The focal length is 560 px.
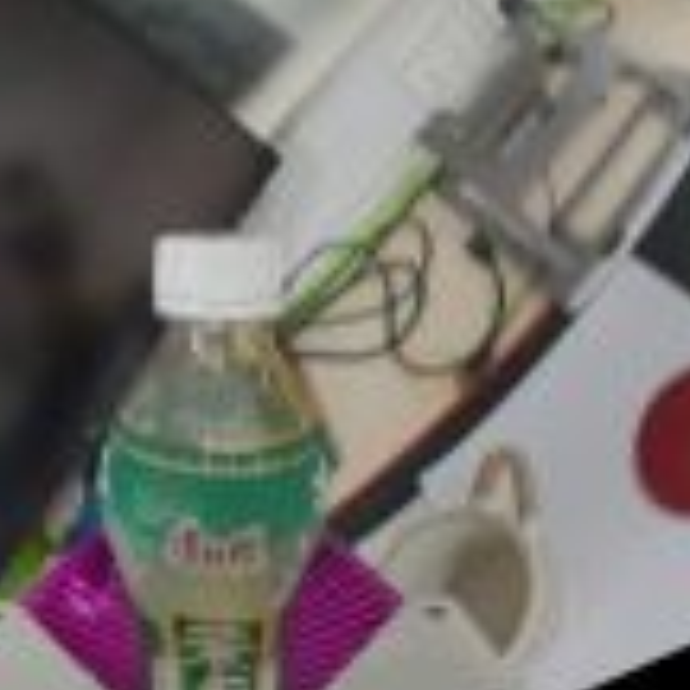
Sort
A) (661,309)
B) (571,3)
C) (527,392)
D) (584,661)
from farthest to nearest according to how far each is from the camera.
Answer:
(571,3)
(527,392)
(661,309)
(584,661)

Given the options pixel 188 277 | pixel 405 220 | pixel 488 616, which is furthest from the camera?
pixel 405 220

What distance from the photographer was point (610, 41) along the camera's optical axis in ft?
1.454

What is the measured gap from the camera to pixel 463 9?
460mm

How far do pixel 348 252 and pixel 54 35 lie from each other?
34.4cm

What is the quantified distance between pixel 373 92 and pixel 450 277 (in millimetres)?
185

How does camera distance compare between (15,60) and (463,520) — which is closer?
(463,520)

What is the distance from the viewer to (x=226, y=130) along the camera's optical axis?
0.415 m

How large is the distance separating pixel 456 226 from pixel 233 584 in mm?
448

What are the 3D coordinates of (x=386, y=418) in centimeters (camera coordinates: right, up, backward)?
(3.5, -5.9, -44.9)

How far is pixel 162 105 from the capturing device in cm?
38.1

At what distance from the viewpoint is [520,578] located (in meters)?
0.285

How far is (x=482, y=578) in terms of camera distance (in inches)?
11.83

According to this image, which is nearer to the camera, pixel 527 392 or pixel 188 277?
pixel 188 277

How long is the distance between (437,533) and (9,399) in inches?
13.34

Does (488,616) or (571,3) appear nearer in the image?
(488,616)

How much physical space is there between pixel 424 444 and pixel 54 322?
0.296 metres

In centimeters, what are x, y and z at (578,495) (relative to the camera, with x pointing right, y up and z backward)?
(14.0, -8.7, -29.7)

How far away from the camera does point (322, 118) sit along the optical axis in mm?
487

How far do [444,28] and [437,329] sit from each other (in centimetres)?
28.0

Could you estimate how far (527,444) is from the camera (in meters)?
0.340

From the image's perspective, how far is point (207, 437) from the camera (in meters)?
0.097

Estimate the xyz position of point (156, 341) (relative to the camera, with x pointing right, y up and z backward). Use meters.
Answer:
(-0.153, 0.002, -0.441)
